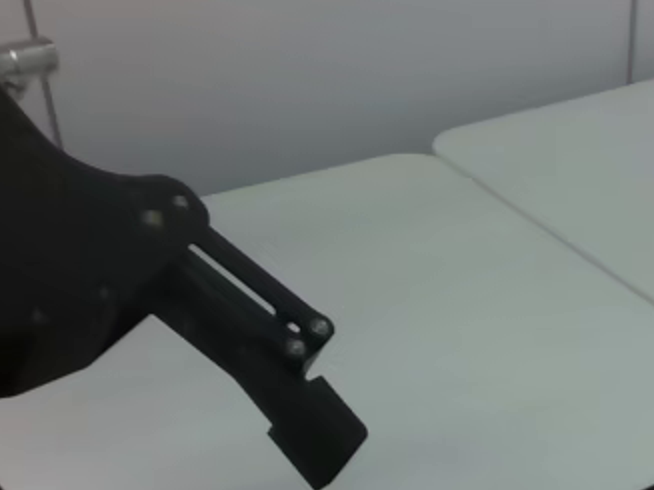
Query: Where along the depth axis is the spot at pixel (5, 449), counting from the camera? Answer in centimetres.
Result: Around 51.5 cm.
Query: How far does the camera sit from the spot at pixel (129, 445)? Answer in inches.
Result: It's about 20.0 in away.
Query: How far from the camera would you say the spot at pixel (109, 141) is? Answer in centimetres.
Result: Approximately 78.0 cm.
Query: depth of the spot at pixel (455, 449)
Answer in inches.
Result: That's 19.1 in.
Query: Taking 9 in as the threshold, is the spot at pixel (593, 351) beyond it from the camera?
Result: yes
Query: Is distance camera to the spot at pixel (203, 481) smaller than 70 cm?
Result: yes
